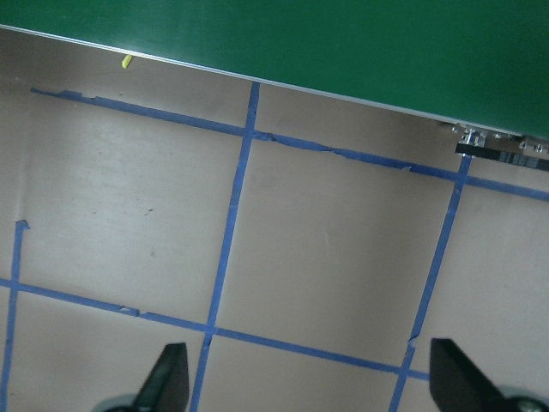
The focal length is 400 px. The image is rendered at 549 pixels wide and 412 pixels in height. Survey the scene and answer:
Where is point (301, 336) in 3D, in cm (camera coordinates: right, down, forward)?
(2.8, 15.7, 47.8)

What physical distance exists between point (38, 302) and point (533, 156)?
0.594 meters

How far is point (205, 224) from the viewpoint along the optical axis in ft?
1.514

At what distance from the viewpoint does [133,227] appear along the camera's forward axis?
18.37 inches

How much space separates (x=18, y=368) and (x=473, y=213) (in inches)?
23.24

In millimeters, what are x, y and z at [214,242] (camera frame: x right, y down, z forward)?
(-74, 43, 464)

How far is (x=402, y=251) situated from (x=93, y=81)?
39.7 cm

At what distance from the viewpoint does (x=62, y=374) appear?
0.504 metres

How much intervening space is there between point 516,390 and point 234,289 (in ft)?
1.180

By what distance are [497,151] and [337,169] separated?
15.9cm

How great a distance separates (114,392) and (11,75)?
1.313 ft

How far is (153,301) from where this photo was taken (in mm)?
481

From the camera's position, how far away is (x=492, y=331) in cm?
46.5

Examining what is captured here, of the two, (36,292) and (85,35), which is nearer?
(85,35)

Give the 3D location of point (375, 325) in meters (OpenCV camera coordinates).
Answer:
(0.115, 0.143, 0.471)

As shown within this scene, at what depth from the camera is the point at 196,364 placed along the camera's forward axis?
0.492m

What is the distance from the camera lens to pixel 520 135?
0.361 meters

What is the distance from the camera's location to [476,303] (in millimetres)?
460

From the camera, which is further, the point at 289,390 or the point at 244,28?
the point at 289,390

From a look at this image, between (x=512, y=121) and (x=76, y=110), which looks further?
(x=76, y=110)

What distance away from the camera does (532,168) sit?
396 mm
